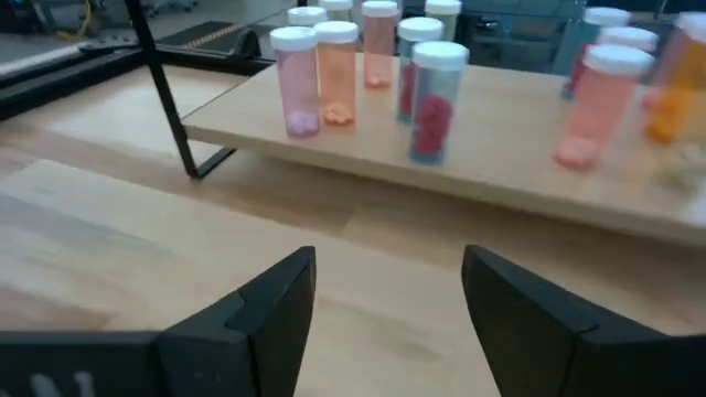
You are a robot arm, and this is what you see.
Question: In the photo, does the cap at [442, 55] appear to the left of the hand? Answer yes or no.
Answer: no

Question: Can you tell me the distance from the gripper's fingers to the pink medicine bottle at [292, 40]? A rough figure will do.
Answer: 0.15 m

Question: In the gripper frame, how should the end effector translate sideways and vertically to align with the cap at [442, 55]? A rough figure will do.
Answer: 0.04 m right and 0.06 m up

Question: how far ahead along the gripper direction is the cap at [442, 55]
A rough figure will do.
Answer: 0.11 m

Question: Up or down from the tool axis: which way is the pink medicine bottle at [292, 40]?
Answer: up

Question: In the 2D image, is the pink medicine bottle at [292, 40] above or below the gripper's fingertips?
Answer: above

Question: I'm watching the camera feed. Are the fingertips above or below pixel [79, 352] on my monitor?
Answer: above

